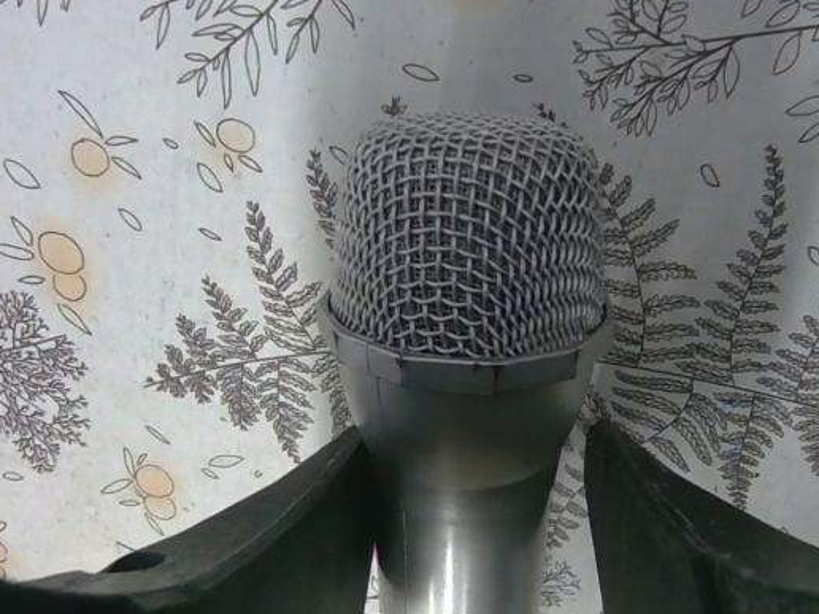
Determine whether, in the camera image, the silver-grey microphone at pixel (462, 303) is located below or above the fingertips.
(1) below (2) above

2

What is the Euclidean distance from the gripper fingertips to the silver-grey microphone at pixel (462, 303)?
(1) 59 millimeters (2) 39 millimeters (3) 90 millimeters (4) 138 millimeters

1

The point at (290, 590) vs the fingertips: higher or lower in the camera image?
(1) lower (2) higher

1

